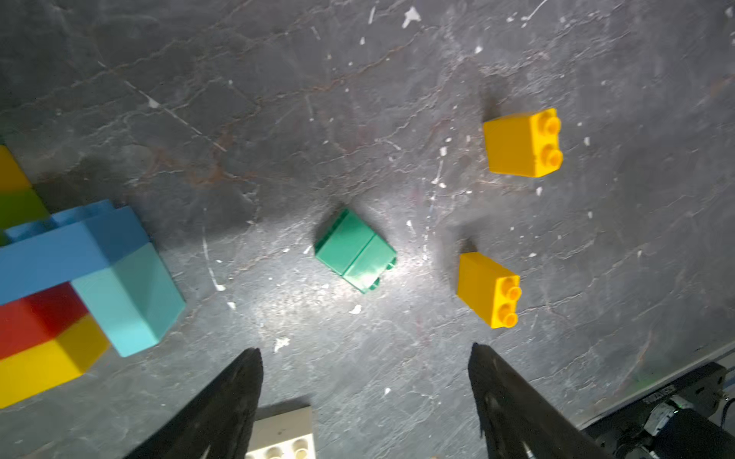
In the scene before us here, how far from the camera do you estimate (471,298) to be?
17.3cm

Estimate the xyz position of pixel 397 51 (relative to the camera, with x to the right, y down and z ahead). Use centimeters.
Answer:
(1.7, -8.8, 14.4)

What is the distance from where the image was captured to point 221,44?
0.403 feet

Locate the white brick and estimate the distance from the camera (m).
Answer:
(285, 435), 0.163 m

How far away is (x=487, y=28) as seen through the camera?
153mm

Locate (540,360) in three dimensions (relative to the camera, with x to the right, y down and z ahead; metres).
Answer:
(0.156, 0.119, 0.230)

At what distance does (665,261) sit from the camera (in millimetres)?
246

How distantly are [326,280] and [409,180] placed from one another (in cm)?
7.9

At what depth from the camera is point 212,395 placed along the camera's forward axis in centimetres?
6.9

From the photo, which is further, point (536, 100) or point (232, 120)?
point (536, 100)

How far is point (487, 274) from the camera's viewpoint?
0.512 feet

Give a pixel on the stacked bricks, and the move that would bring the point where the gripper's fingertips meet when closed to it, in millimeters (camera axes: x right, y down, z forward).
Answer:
(80, 254), offset (-113, -37, 6)

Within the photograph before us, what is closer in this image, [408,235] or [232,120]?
[232,120]

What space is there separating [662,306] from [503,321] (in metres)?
0.247

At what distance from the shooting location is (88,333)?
119mm

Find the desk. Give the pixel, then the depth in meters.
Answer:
(279,100), 0.134 meters

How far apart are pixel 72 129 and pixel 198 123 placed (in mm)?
52

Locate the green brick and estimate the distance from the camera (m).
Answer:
[356,250], 0.146 m

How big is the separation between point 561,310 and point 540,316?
0.022 meters

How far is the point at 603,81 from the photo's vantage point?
0.183 m

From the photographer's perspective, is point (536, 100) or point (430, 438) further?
point (430, 438)
